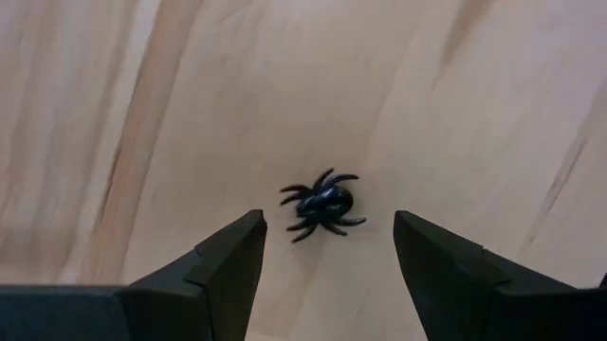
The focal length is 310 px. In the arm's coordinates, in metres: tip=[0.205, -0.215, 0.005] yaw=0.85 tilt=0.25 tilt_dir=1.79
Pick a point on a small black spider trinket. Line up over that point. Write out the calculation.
Small black spider trinket: pixel (322, 204)
Spot straight below the gripper: (324, 214)
Gap right in the image ≈ -0.001 m
Gap up in the image ≈ 0.004 m
Image right, in the arm's axes = (cos(yaw), sin(yaw)) = (cos(0.85), sin(0.85)) = (0.660, 0.751)
Image up, in the arm's axes = (-sin(yaw), cos(yaw)) = (-0.751, 0.660)
Move = gap right · image right + gap up · image up = -0.001 · (0.660, 0.751) + 0.004 · (-0.751, 0.660) = (-0.004, 0.002) m
Target = tip + move = (0.205, -0.215) + (-0.004, 0.002) = (0.201, -0.213) m
Length of the move = √((-0.004)² + 0.002²) = 0.004 m
Already lined up (within 0.02 m)? 0.004 < 0.02, so yes
